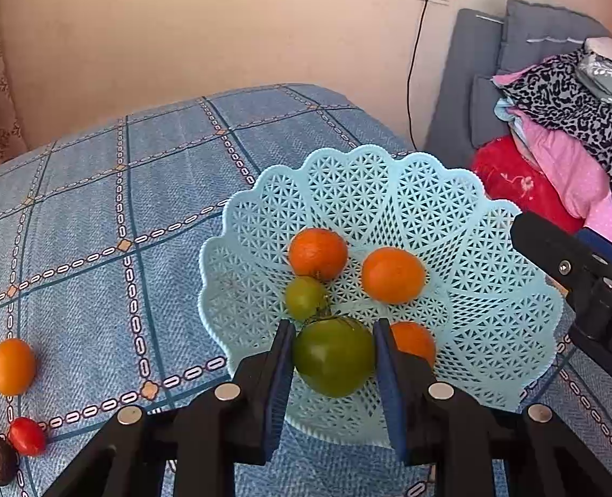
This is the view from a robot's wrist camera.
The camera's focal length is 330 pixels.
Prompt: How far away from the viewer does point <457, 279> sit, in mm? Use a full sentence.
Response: Seen from the camera, point <457, 279> lies at a depth of 225 millimeters.

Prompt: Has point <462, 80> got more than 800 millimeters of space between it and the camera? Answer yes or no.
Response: Yes.

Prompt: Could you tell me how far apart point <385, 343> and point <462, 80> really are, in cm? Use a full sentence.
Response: Point <462, 80> lies at a distance from point <385, 343> of about 148.0 centimeters.

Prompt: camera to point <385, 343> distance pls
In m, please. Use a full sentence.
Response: The range from the camera to point <385, 343> is 0.102 meters.

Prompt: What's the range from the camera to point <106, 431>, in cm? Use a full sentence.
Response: From the lens, point <106, 431> is about 5.8 centimeters away.

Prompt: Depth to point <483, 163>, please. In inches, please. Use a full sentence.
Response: The estimated depth of point <483, 163> from the camera is 48.1 inches.

